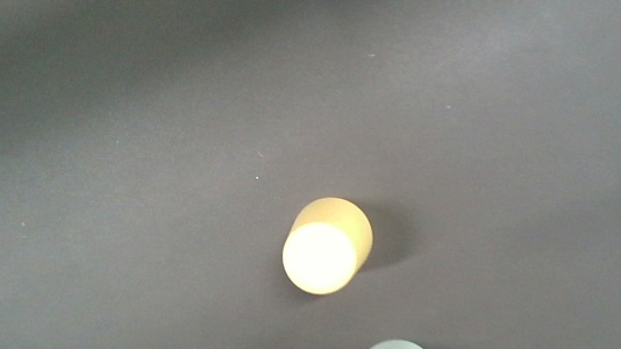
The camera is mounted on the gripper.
1. What would you say the width of the yellow cup at (x=330, y=237) is? Reply in plain English.
The breadth of the yellow cup at (x=330, y=237) is about 0.062 meters.
